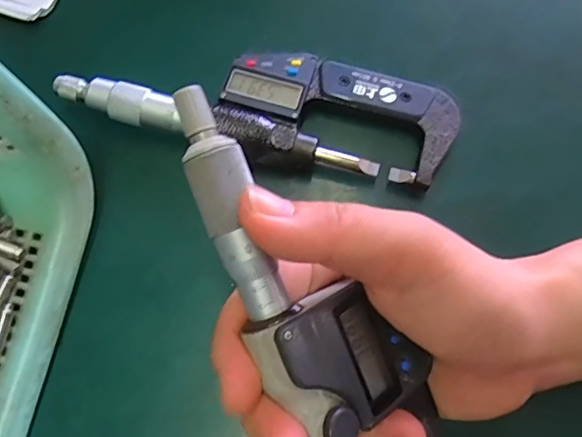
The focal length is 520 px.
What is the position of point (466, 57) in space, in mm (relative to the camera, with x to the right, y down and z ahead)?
(89, -82, 263)

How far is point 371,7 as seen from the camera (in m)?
0.278

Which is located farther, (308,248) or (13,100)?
(13,100)

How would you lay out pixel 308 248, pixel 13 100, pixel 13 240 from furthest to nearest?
pixel 13 240
pixel 13 100
pixel 308 248

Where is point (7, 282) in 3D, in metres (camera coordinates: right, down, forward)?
(-0.120, 0.027, 0.218)

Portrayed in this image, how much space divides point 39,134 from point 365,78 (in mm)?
146

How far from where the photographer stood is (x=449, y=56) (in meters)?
0.265

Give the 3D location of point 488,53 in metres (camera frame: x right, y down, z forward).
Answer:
(0.101, -0.084, 0.263)

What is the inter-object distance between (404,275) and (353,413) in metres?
0.044

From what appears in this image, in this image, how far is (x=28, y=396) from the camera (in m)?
0.212

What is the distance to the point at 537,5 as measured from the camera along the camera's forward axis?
0.270 m

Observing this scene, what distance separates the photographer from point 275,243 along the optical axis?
0.142m

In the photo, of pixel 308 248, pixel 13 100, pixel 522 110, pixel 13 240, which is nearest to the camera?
pixel 308 248

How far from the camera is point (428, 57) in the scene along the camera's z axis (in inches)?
10.56

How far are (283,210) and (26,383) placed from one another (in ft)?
0.478

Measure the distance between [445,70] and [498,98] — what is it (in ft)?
0.099

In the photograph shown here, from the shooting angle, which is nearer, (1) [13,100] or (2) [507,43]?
(1) [13,100]

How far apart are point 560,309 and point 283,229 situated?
9.2 centimetres

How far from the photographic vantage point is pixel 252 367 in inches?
5.98

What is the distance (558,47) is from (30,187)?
261 mm

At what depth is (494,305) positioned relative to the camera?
0.495 feet

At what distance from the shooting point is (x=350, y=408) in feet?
0.503

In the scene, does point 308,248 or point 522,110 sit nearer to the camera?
point 308,248
